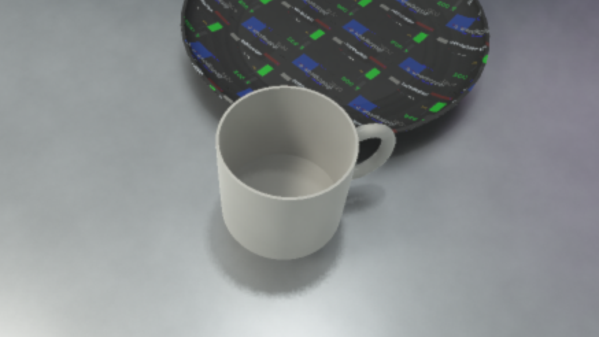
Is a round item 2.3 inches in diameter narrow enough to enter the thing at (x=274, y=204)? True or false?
true
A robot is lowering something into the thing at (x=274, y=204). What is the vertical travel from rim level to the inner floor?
3.1 inches
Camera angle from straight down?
35 deg
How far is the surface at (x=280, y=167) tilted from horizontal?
0 deg
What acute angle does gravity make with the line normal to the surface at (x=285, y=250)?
88 deg
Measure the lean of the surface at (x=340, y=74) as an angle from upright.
90 deg
